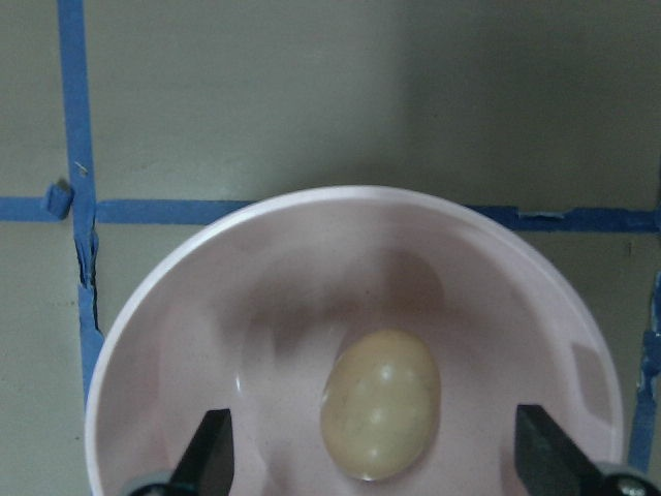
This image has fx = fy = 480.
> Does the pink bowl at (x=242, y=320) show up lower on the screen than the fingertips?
no
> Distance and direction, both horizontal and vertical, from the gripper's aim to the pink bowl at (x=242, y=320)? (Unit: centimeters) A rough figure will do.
left by 5 centimetres / up by 3 centimetres
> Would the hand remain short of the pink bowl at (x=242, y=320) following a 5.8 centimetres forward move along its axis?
no
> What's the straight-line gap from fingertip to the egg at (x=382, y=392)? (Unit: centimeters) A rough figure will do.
around 1 centimetre
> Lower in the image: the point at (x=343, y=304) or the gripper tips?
the gripper tips
